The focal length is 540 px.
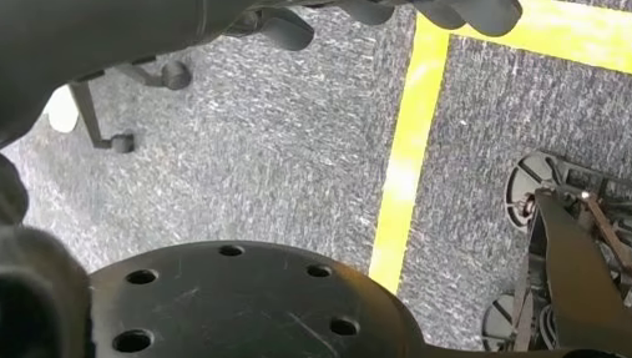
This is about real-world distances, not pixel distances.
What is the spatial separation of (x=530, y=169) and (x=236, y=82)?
612 millimetres

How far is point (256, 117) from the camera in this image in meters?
0.997

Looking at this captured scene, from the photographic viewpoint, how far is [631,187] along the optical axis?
1.641 ft

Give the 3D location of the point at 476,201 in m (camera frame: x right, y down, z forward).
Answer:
(0.202, 0.028, 0.658)

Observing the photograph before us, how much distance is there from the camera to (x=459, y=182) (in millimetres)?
675

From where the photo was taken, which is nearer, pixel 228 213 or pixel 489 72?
pixel 489 72

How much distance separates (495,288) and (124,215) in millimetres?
1096

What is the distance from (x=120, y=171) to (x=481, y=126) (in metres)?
1.075

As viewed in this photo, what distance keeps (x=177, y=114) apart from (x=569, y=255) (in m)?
0.982

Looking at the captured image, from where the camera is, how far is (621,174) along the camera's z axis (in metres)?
0.510

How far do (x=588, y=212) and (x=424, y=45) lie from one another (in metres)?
0.317

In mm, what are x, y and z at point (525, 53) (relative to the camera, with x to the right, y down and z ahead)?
(233, -140, 577)

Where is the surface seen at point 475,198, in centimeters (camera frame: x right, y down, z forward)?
(20.1, 2.5, 66.0)

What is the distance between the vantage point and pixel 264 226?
1029 millimetres

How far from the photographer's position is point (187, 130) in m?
1.177

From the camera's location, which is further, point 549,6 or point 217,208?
point 217,208

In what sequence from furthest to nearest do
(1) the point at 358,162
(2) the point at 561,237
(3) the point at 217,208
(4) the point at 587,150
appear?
1. (3) the point at 217,208
2. (1) the point at 358,162
3. (4) the point at 587,150
4. (2) the point at 561,237

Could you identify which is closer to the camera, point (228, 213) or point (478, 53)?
point (478, 53)

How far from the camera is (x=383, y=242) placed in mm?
801

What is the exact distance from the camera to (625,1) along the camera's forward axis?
49.2 cm

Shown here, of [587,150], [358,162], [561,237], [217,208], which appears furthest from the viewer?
[217,208]

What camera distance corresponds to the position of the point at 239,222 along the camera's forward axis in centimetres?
109.2

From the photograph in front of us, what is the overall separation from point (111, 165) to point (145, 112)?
0.261 meters
